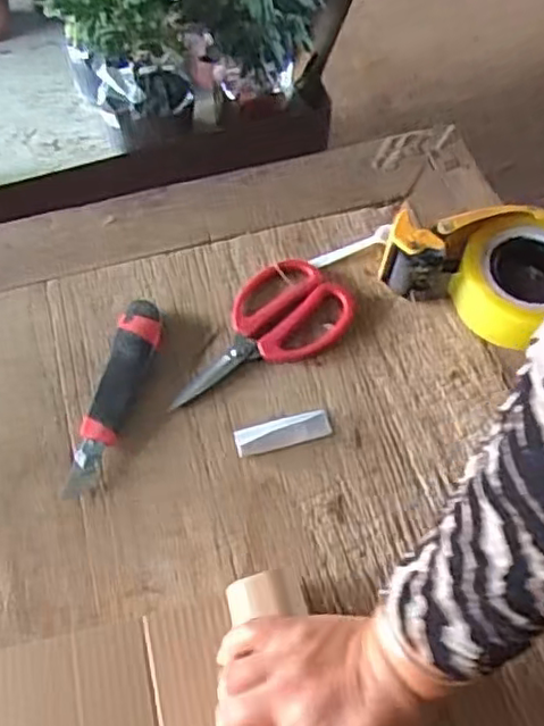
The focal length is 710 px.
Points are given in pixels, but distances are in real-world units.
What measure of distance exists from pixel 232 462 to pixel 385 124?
1.629 m

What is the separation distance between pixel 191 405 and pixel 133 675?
214 millimetres

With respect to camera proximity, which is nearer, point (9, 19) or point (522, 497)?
point (522, 497)

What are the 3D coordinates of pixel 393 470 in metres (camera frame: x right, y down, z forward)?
(0.098, 0.087, 0.572)

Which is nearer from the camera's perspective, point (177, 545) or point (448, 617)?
point (448, 617)

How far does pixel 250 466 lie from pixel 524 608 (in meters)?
0.257

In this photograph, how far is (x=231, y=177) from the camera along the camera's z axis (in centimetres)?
73.3

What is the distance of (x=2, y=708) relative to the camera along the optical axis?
1.559 ft

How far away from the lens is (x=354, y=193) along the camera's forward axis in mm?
729

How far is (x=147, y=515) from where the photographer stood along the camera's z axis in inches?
21.61

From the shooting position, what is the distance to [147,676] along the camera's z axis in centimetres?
49.3

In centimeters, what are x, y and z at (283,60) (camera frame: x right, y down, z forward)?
(1.5, -40.1, 95.6)

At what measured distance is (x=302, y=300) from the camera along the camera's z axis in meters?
0.645

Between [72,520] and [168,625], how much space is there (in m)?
0.113

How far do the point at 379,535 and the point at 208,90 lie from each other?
2.629 feet

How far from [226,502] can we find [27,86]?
84.0 cm

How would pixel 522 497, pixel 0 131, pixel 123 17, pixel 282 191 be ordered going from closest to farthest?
pixel 522 497 → pixel 282 191 → pixel 123 17 → pixel 0 131

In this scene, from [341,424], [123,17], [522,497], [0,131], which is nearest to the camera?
[522,497]

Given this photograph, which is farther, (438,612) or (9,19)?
(9,19)

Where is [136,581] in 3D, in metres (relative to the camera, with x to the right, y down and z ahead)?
(-0.101, 0.163, 0.523)

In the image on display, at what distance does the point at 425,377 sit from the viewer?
0.618m

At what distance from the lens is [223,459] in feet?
1.886

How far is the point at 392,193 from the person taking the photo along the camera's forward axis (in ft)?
2.414
